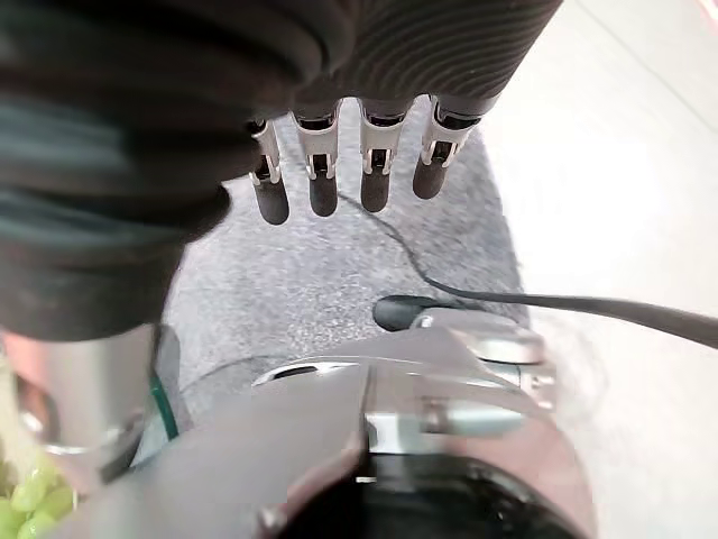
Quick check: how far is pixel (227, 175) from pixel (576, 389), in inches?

approximately 26.7 in

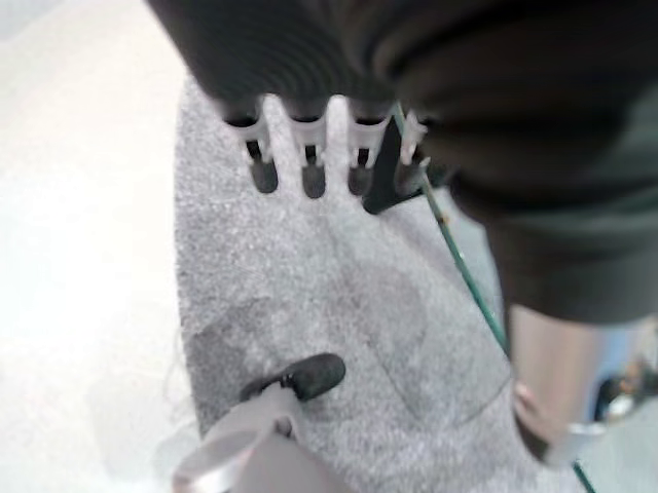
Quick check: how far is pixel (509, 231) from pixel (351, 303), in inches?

approximately 24.5 in

